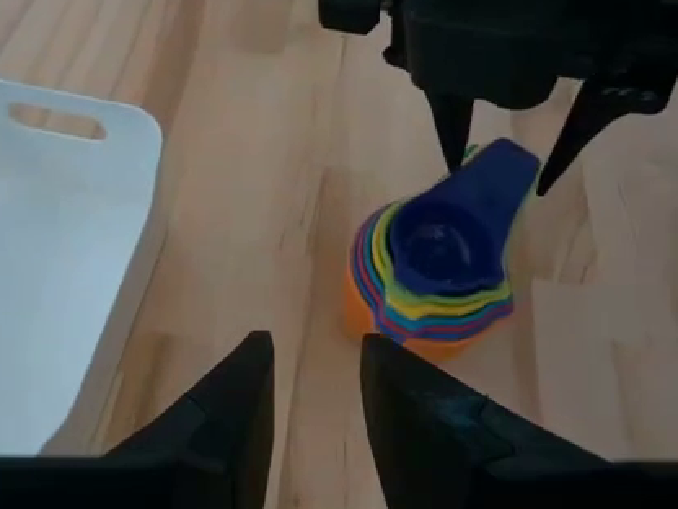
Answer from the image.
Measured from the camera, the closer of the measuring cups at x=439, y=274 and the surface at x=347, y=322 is the measuring cups at x=439, y=274.
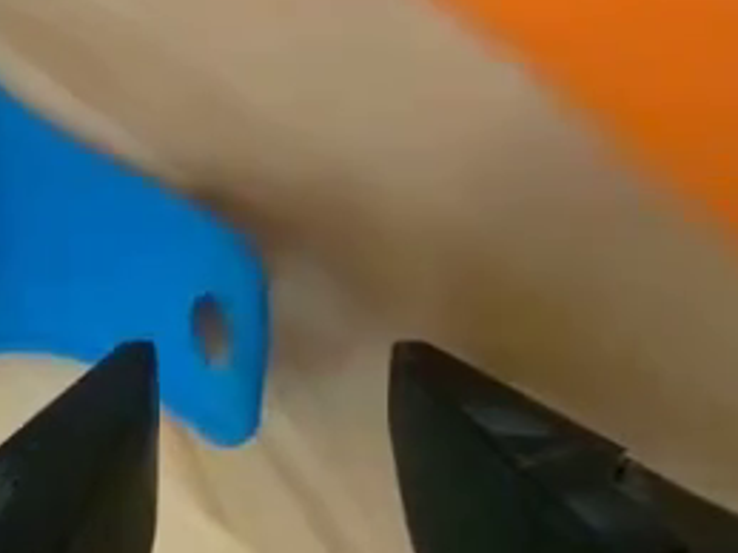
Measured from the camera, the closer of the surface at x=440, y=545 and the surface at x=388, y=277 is the surface at x=440, y=545.
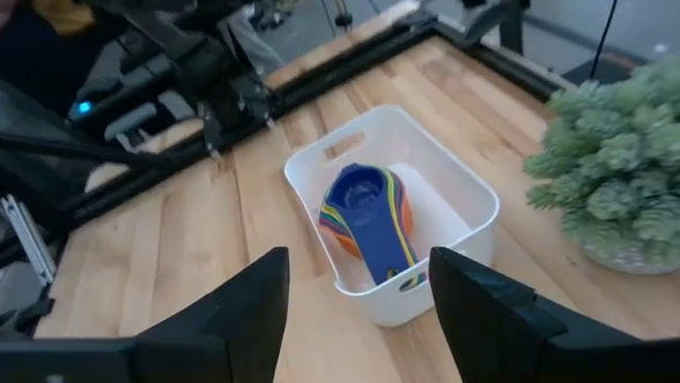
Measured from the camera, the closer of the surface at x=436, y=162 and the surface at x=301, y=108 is the surface at x=436, y=162.
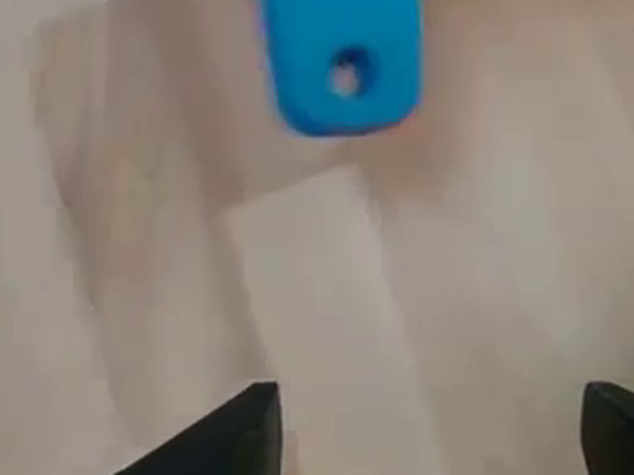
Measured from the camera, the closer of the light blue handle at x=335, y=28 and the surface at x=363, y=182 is the light blue handle at x=335, y=28.
